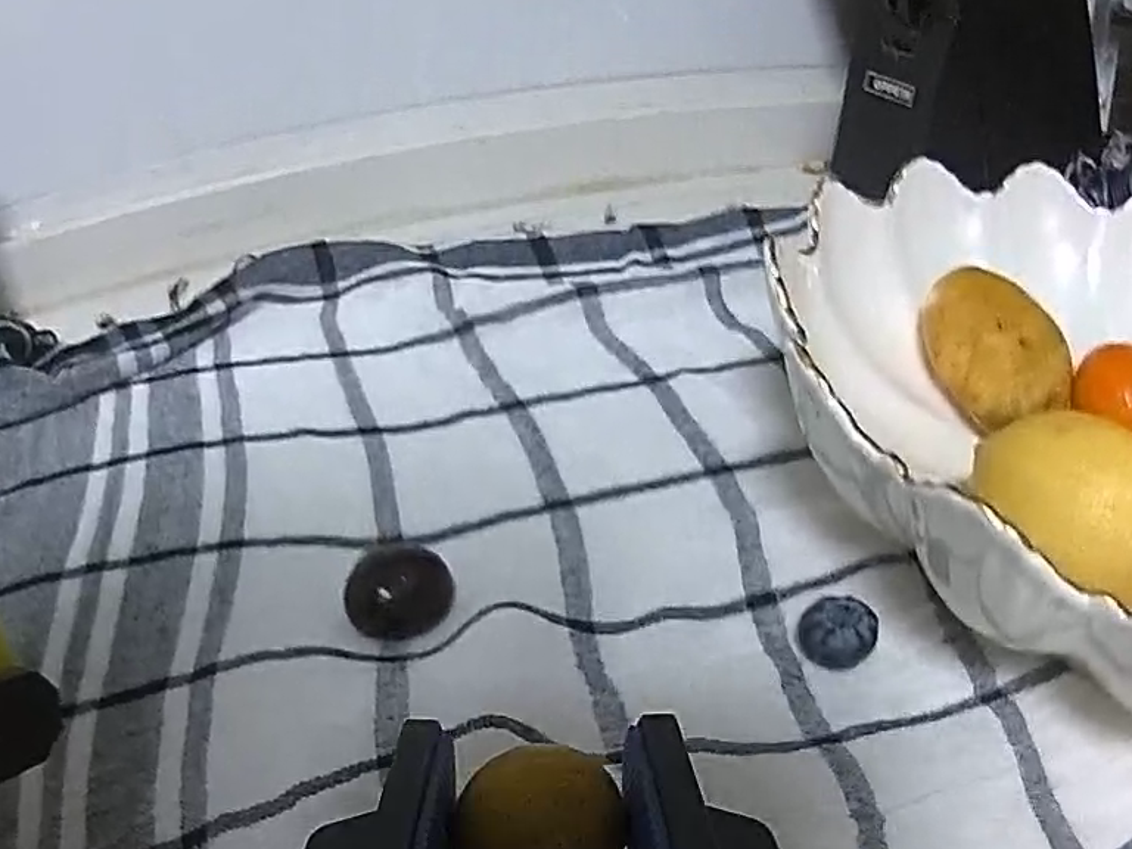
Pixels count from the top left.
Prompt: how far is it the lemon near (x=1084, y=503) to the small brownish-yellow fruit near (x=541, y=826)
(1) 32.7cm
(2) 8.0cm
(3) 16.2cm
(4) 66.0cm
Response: (3)

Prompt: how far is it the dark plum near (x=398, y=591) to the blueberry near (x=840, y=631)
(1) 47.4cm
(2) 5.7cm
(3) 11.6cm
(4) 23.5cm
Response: (3)

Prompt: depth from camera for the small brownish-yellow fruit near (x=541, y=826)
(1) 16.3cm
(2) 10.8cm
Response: (2)

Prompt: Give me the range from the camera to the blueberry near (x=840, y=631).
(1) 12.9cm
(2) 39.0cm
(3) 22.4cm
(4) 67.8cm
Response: (3)

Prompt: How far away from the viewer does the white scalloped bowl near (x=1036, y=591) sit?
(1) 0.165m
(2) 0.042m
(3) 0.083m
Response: (1)

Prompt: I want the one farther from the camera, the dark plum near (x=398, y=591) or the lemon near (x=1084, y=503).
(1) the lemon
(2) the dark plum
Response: (2)

